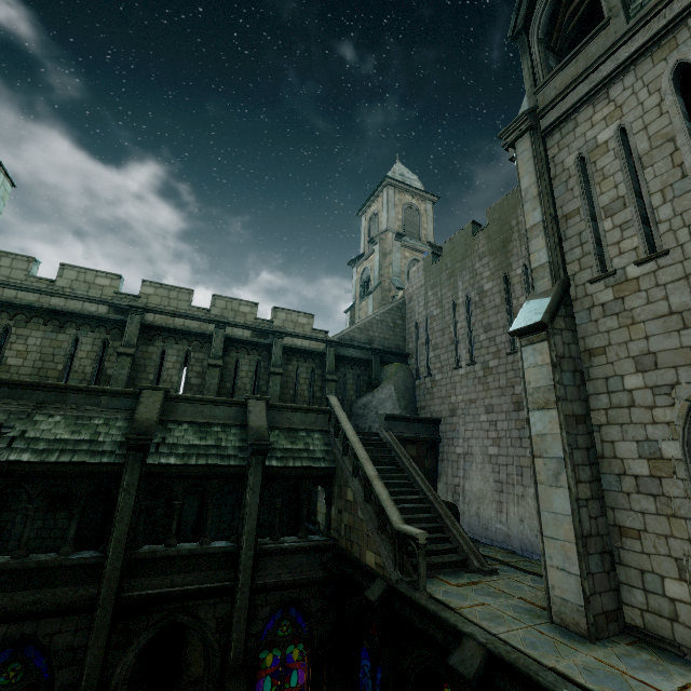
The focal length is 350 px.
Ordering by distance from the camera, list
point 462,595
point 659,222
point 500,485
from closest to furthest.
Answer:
point 659,222 → point 462,595 → point 500,485

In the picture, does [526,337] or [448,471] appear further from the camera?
[448,471]

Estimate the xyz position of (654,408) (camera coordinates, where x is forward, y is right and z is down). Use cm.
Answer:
(671, 601, 123)

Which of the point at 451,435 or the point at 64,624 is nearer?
the point at 64,624

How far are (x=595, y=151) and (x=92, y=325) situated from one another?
1828 cm

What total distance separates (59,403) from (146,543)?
6.32 meters

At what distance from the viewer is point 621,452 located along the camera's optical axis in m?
7.10

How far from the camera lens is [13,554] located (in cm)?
882

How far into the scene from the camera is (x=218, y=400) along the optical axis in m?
12.7

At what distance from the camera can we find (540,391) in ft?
25.6

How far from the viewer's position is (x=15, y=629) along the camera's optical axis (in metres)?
8.31

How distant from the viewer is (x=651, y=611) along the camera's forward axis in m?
6.28

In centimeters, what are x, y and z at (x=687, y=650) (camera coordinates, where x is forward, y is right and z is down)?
(580, 574, 512)

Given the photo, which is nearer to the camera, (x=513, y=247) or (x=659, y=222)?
(x=659, y=222)

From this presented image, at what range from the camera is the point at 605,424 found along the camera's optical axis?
7.45 m

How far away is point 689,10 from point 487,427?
12494 millimetres

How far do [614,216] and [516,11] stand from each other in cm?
851

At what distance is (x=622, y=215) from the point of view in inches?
307

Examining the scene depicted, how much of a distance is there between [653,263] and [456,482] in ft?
35.9

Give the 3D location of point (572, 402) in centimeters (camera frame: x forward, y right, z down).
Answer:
(760, 500, 125)

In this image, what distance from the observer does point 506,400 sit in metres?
13.6

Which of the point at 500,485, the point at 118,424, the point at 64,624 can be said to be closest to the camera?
the point at 64,624

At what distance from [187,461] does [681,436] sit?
39.9 ft
